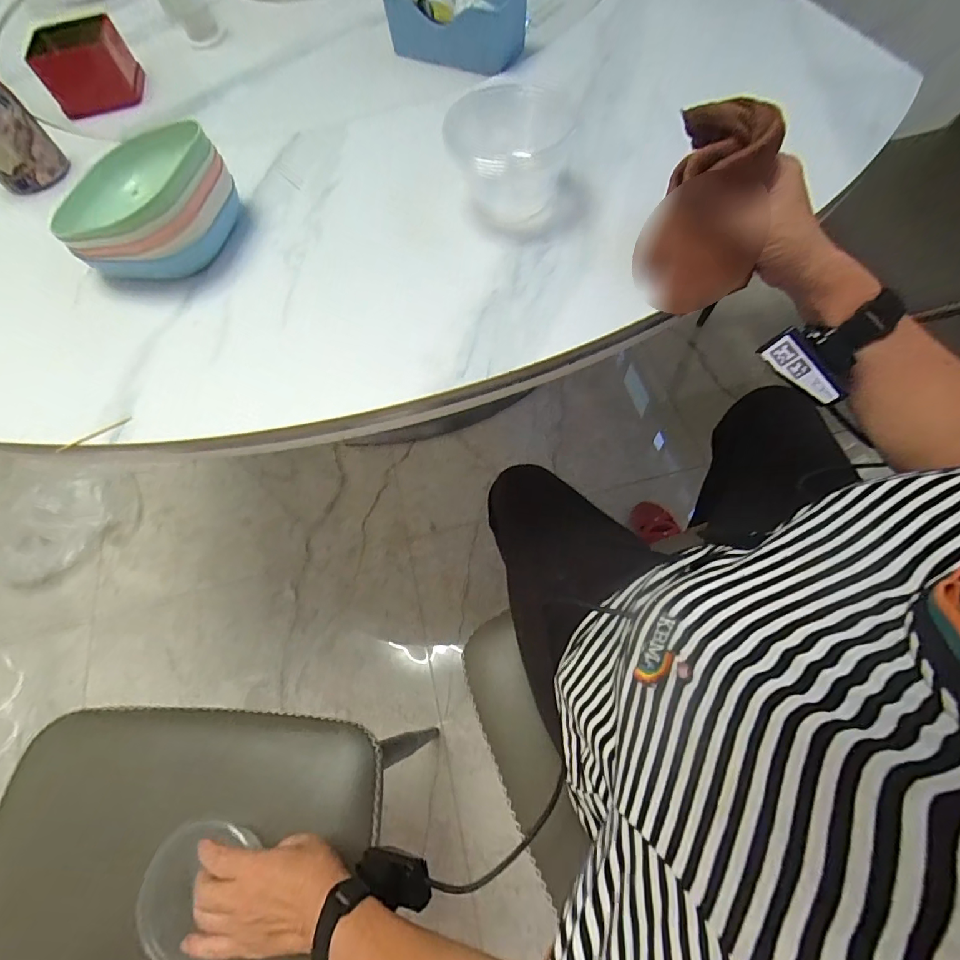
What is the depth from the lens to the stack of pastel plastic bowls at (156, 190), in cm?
42.1
